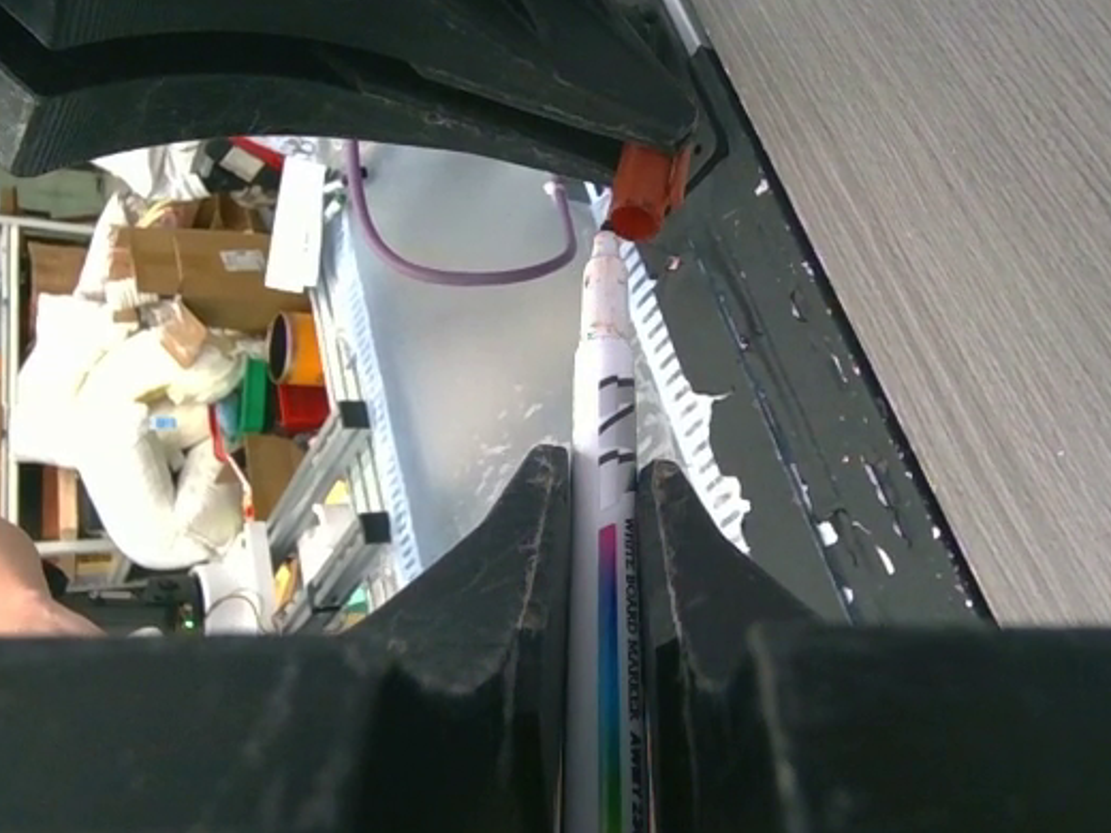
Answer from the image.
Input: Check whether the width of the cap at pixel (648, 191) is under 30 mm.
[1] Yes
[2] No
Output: [1]
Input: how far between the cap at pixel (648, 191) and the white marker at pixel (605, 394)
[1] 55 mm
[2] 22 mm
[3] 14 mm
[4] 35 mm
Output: [1]
